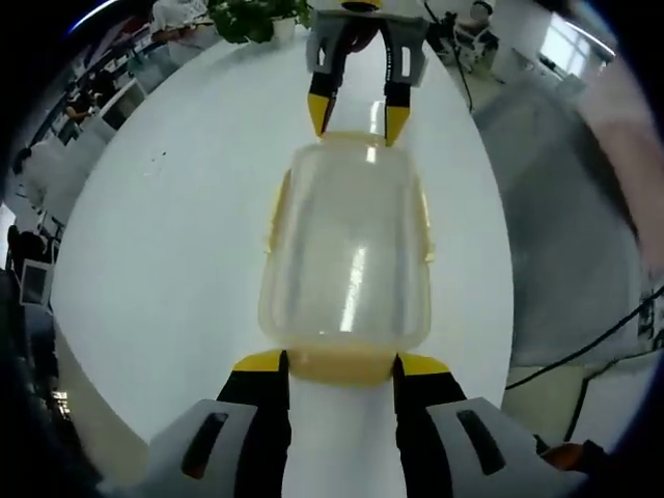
Depth reading at the round white table at pixel (156, 260)? Round it. 22 centimeters
Checking: how far is pixel (198, 245) from my camera right now? Round it. 23 centimeters
Report the depth value at pixel (470, 224). Round it. 23 centimeters
What is the depth value of pixel (427, 409)? Round it. 6 centimeters
